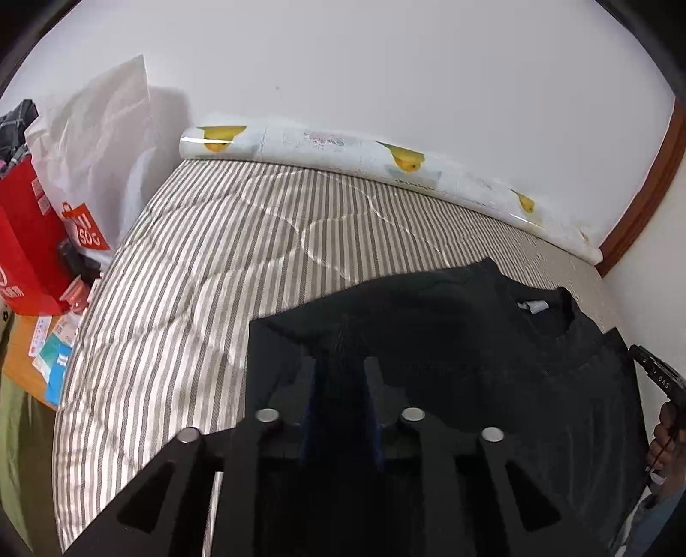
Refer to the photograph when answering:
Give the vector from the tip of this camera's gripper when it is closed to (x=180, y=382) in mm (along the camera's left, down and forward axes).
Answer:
(97, 20, 5)

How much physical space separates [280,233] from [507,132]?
1.243 feet

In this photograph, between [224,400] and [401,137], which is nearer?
[224,400]

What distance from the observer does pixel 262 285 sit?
0.194m

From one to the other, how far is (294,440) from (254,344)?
9.5 cm

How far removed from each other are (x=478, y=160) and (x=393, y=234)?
0.232 metres

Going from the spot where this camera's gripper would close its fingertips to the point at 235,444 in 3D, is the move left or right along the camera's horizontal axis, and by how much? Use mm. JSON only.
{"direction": "left", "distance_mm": 29}

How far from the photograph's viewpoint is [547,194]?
1.177 ft

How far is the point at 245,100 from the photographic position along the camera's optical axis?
265 mm

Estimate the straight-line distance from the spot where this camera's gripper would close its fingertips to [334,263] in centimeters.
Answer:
11.0

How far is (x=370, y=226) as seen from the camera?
26.6cm

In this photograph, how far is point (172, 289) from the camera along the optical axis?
17.3cm

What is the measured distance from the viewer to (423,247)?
264 millimetres

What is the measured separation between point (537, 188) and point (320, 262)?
446mm

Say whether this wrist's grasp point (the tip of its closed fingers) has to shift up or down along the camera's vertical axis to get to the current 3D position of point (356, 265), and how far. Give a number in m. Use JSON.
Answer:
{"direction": "up", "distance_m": 0.059}

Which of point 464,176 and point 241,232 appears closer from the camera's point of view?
point 241,232

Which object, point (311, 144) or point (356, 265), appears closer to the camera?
point (356, 265)

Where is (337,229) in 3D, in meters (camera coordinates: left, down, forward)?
(-0.001, -0.063, 0.250)

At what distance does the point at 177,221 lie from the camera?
0.214 m

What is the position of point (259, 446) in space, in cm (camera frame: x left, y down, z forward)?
(2.2, 4.3, 6.3)

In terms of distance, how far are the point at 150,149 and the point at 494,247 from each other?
48.4 cm

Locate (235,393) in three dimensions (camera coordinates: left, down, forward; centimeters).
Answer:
(6.1, 6.0, 14.3)

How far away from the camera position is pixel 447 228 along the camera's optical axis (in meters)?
0.302

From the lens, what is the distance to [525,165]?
325 millimetres

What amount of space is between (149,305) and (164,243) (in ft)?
0.218

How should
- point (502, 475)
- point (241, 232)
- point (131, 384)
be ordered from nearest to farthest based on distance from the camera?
point (502, 475) < point (131, 384) < point (241, 232)

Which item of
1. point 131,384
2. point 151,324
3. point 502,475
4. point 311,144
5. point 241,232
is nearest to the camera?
point 502,475
